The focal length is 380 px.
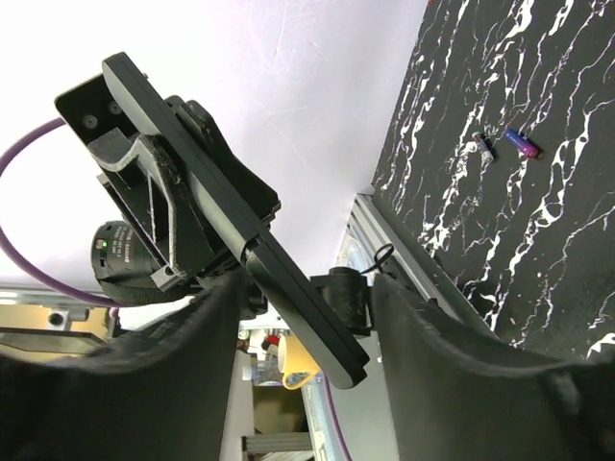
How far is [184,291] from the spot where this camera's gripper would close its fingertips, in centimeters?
17.9

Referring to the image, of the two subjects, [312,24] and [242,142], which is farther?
[242,142]

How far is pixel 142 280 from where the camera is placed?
27.9 centimetres

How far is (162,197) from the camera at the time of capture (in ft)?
0.549

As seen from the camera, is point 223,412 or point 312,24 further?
point 312,24

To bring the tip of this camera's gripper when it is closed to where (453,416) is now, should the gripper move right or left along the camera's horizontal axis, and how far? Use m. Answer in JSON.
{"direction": "right", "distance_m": 0.027}

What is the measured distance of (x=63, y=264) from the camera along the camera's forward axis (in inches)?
29.12

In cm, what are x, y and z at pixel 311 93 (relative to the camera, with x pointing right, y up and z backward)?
(0.1, 24.6, -65.6)

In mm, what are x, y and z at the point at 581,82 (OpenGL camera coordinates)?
(231, 130, -318)

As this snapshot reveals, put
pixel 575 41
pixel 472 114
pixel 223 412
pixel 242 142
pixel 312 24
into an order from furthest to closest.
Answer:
pixel 242 142, pixel 312 24, pixel 472 114, pixel 575 41, pixel 223 412

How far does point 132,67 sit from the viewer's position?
5.61 inches

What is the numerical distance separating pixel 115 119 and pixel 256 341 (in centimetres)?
121.1

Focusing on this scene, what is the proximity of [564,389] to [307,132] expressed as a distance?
26.78 inches

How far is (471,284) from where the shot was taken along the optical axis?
1.405ft

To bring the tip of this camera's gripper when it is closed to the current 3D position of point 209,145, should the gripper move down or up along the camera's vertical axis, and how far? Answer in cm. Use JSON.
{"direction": "up", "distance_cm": 5.1}

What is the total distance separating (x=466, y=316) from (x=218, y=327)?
389 mm

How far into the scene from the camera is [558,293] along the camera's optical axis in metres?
0.320

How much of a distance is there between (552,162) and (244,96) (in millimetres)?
482

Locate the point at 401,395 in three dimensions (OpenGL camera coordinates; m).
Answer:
(0.025, -0.045, -0.105)

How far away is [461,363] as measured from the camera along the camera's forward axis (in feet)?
0.208

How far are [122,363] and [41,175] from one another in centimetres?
73.6

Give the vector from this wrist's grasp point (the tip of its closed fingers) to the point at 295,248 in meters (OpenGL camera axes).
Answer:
(-0.032, -0.010, -0.670)

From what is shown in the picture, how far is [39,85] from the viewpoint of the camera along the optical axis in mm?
583

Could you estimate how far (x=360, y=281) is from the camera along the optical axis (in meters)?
0.492

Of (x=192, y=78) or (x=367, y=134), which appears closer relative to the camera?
(x=192, y=78)

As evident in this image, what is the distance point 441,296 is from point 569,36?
12.03 inches

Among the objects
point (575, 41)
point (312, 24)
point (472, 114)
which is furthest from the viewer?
point (312, 24)
